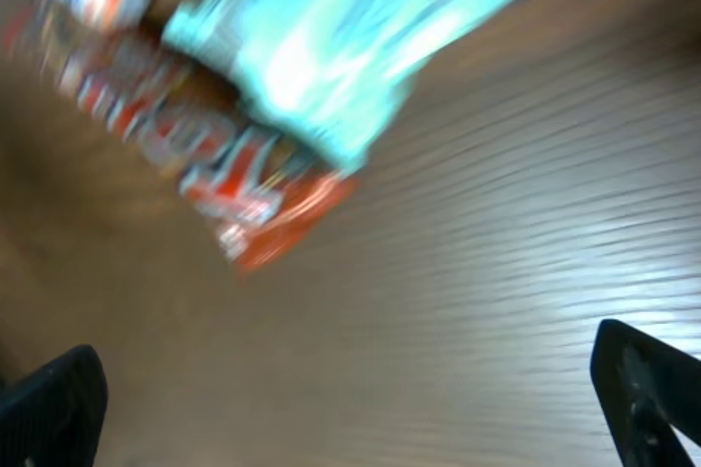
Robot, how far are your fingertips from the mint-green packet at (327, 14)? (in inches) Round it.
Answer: about 4 inches
